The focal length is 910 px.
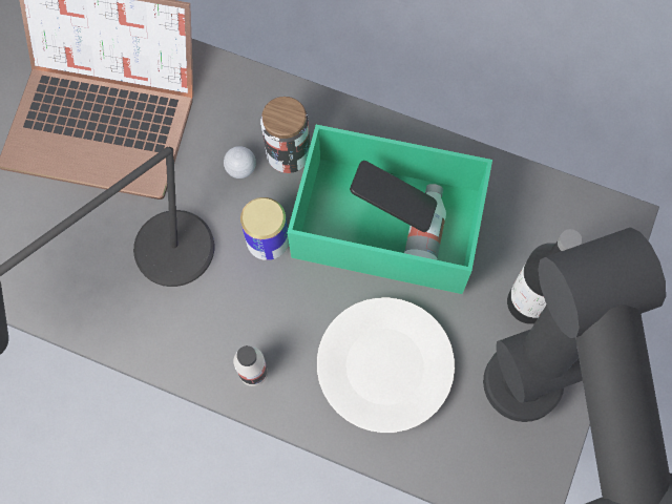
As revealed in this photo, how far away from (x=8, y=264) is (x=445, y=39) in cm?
179.2

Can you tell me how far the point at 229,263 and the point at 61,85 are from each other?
47.2cm

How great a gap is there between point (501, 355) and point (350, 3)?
1656 millimetres

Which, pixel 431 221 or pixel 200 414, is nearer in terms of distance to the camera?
pixel 431 221

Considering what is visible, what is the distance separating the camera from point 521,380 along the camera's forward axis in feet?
4.23

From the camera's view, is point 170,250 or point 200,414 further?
point 200,414

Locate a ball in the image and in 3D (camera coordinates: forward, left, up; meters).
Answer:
(239, 162), at (1.581, 0.167, 0.156)

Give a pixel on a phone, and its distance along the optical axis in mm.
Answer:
(394, 195), 1508 mm

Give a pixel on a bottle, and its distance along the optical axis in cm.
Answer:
[251, 365], 140.9 cm

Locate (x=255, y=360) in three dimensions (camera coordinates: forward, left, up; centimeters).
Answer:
(140.4, 12.4, -16.7)

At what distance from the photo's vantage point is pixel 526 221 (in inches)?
62.88

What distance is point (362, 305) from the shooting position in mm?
1524

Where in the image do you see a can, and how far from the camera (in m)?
(265, 228), 1.478 m

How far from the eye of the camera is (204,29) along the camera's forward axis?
269.9cm

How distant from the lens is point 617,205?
1.61 metres

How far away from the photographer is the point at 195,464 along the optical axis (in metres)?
2.27

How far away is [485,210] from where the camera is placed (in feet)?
5.26

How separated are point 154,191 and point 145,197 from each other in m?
0.02

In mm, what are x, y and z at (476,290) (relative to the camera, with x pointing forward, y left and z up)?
(1554, -239, -65)

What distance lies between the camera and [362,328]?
152.5 centimetres

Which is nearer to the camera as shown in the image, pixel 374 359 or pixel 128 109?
pixel 374 359
